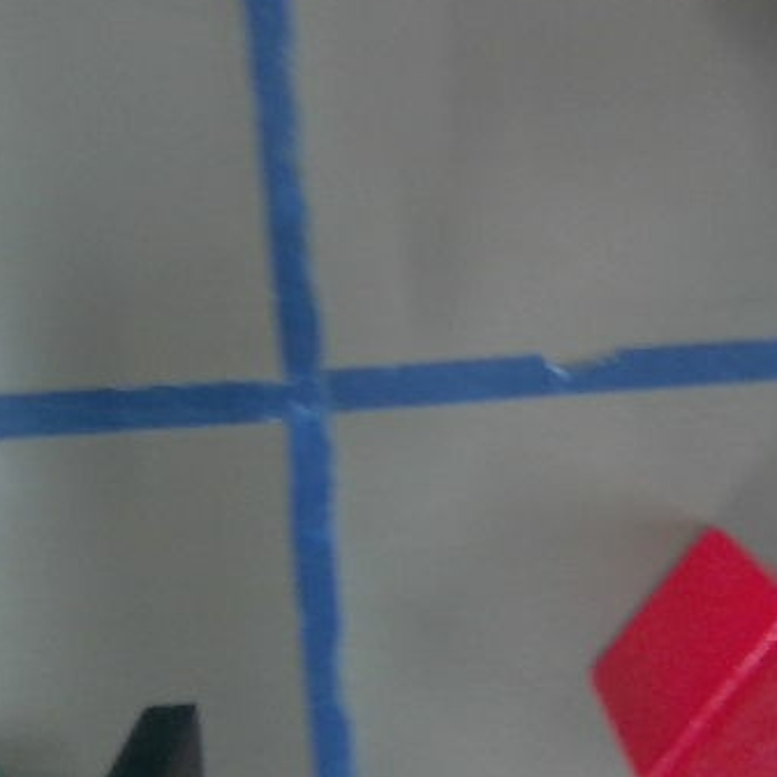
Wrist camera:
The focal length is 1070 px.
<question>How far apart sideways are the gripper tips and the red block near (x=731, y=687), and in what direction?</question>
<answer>4.5 cm to the right</answer>
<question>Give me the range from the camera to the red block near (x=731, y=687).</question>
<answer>about 20.9 cm</answer>
